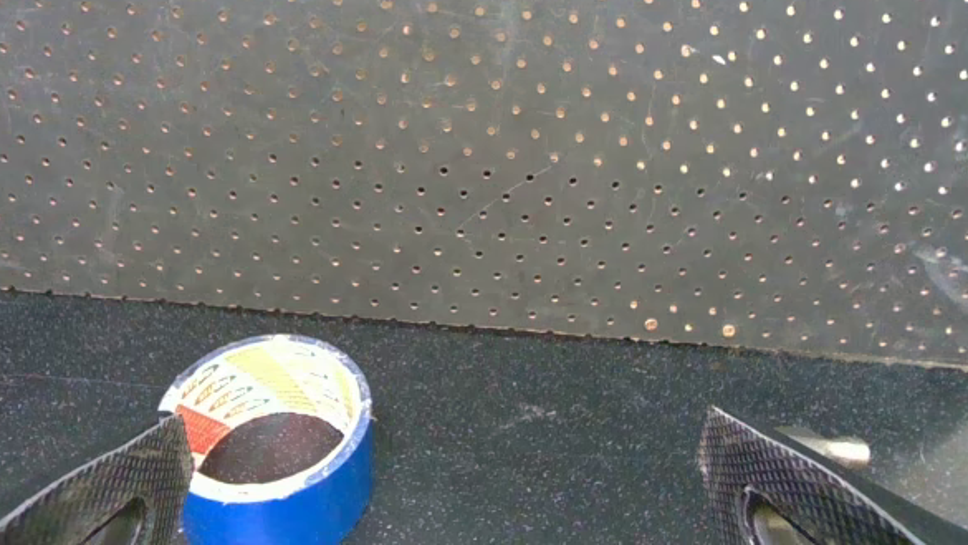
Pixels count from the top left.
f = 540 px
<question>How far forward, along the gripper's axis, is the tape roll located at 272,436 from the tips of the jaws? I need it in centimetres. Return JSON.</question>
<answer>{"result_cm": 12.4}</answer>
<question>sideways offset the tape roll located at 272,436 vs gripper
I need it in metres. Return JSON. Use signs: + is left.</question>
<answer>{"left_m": 0.091}</answer>
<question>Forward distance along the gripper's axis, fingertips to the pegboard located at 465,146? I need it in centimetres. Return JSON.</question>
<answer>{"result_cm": 23.3}</answer>
